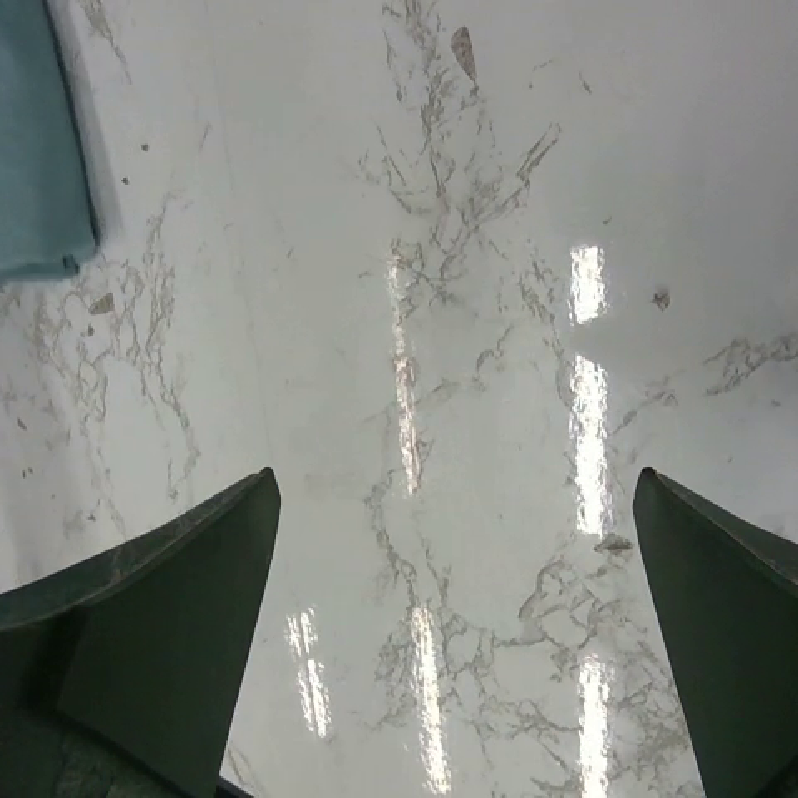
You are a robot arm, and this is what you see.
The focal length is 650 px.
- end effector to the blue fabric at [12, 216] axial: 6.7 inches
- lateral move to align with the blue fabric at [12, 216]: 7.8 inches to the left
